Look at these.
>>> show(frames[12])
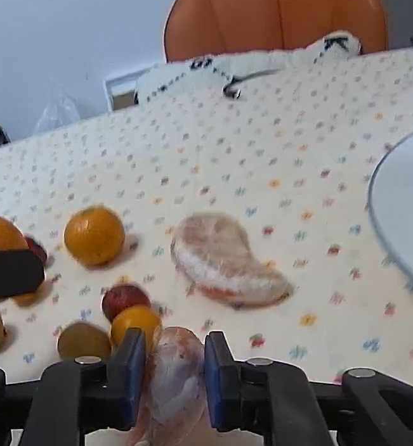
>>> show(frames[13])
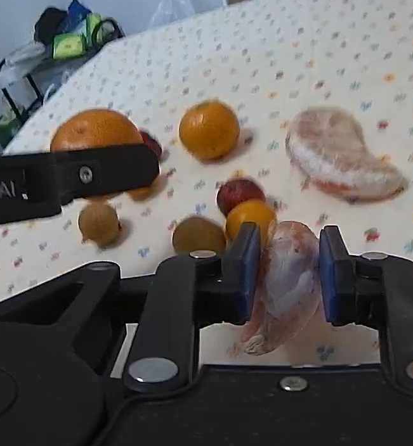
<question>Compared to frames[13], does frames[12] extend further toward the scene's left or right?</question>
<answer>Right</answer>
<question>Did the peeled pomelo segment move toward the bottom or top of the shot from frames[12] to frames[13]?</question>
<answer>Top</answer>
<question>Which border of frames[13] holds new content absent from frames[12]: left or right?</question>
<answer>Left</answer>
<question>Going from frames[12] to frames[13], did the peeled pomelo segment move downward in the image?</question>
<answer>No</answer>
